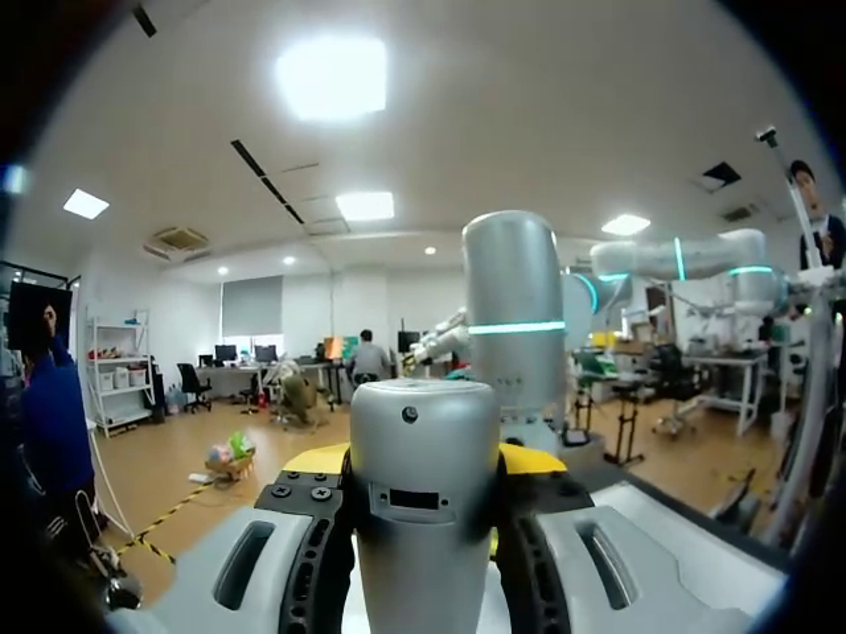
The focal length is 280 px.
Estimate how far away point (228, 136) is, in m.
1.267
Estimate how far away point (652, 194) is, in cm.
225.3
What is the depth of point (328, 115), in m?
1.405
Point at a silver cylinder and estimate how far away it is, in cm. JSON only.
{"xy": [516, 311], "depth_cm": 23.6}
